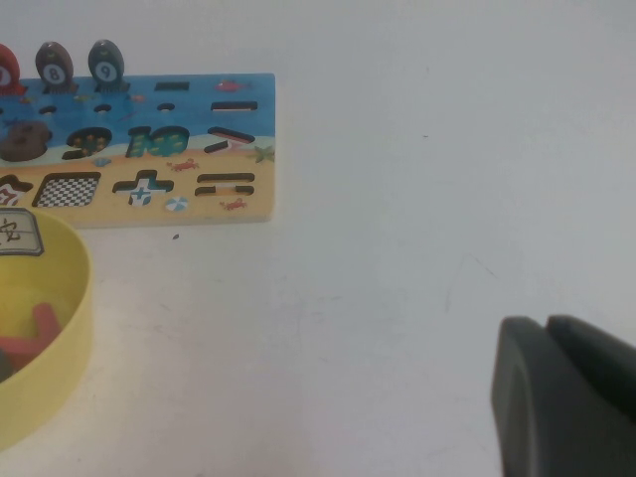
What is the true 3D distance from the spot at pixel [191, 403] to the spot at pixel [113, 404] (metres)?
About 0.03 metres.

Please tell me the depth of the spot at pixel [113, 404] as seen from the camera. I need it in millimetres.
It's 270 millimetres away.

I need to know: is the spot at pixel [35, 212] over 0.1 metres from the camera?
Yes

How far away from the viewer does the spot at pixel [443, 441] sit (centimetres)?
Roughly 24 centimetres.

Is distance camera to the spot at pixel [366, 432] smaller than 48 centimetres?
Yes

